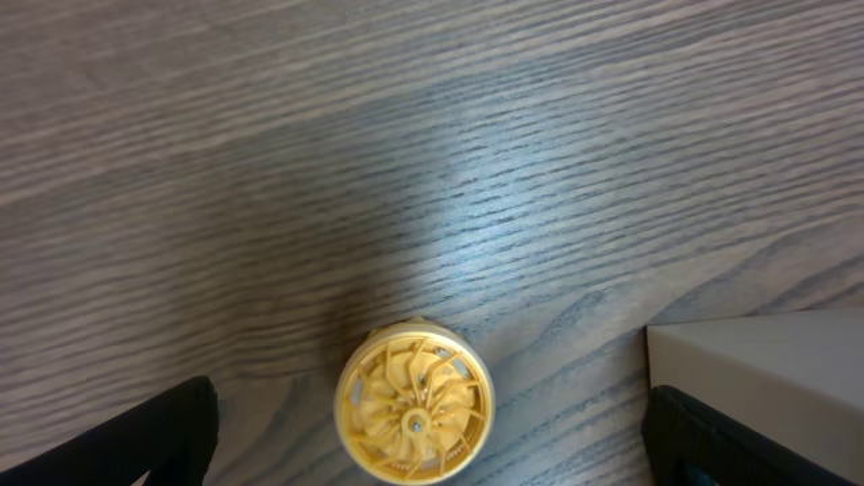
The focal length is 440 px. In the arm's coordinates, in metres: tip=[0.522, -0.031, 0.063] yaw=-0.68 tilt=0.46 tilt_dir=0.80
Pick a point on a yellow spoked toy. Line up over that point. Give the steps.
Yellow spoked toy: at (415, 393)
Spot straight below the gripper: (424, 349)
Error right in the image ≈ -0.003 m
Error up in the image ≈ -0.014 m
Image right, in the arm's axes = (cos(yaw), sin(yaw)) = (cos(-0.68), sin(-0.68)) = (0.778, -0.629)
Image up, in the arm's axes = (-sin(yaw), cos(yaw)) = (0.629, 0.778)
Move = error right × image right + error up × image up = -0.003 × (0.778, -0.629) + (-0.014) × (0.629, 0.778) = (-0.011, -0.009) m
Target = tip + move = (0.522, -0.031) + (-0.011, -0.009) = (0.511, -0.040) m
Distance to move = √((-0.011)² + (-0.009)²) = 0.014 m
Lined up before the move (within 0.02 m)? 0.014 < 0.02, so yes
